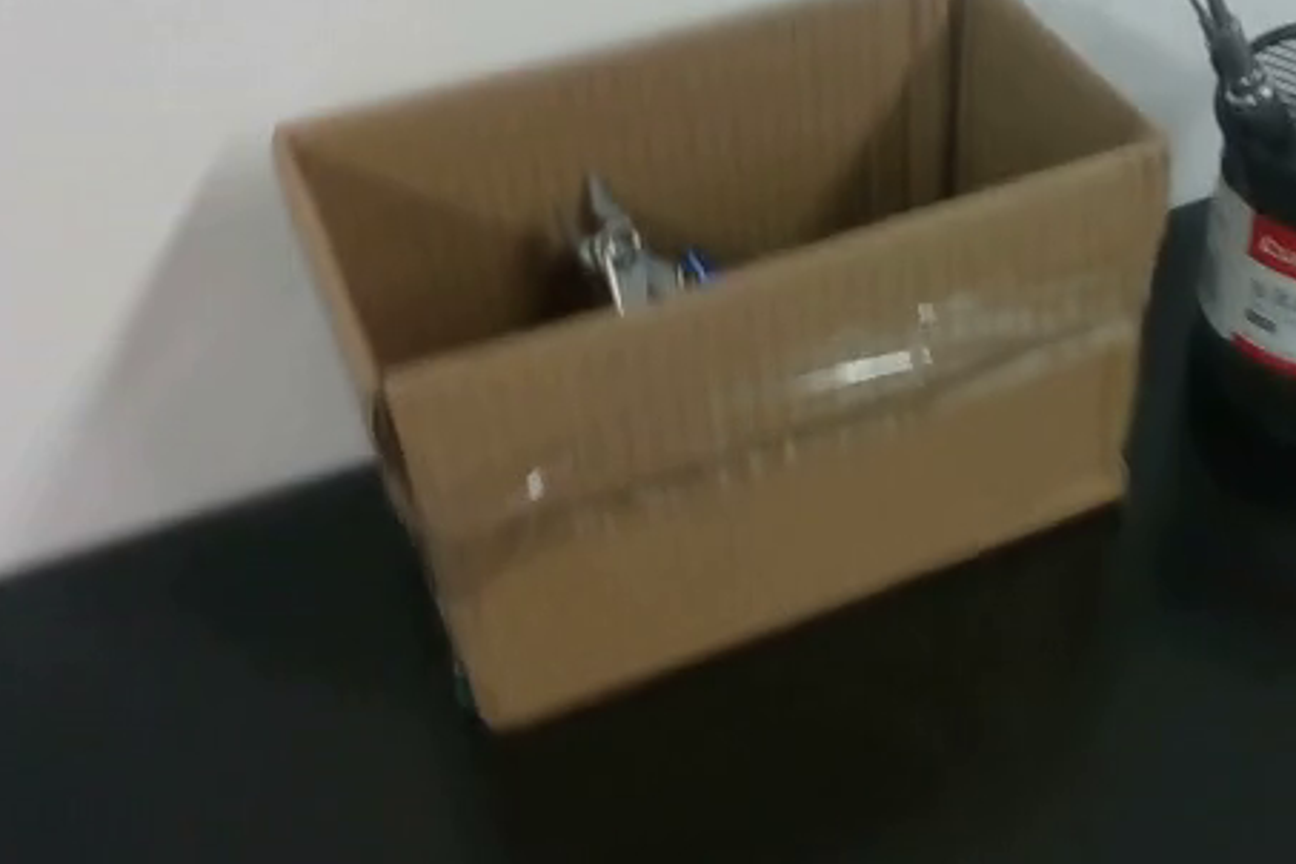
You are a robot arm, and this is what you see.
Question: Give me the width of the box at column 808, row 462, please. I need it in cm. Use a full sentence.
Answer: The true width of the box at column 808, row 462 is 20.2 cm.

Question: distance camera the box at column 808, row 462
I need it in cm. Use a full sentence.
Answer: The z-distance from the camera to the box at column 808, row 462 is 45.3 cm.

